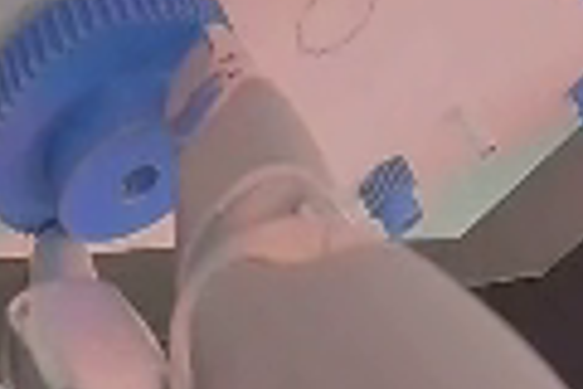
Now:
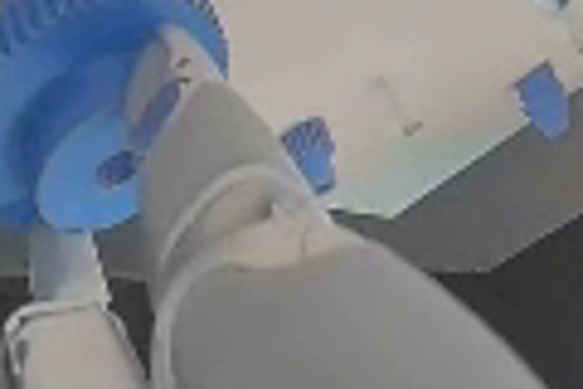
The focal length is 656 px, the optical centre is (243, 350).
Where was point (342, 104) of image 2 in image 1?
[422, 139]
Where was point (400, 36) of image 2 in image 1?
[472, 67]
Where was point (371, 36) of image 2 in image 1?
[447, 72]
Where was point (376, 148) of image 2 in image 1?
[453, 175]
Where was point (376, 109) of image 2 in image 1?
[453, 139]
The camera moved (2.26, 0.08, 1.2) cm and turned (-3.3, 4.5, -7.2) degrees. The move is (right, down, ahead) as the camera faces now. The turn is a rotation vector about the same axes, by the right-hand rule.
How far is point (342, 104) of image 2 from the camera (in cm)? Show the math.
Same point in image 1: (422, 139)
Lens distortion: too large to triangulate
Depth by eye: about 23.9 cm
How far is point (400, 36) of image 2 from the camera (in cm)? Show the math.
Same point in image 1: (472, 67)
Lens distortion: too large to triangulate
Depth by eye: about 21.1 cm
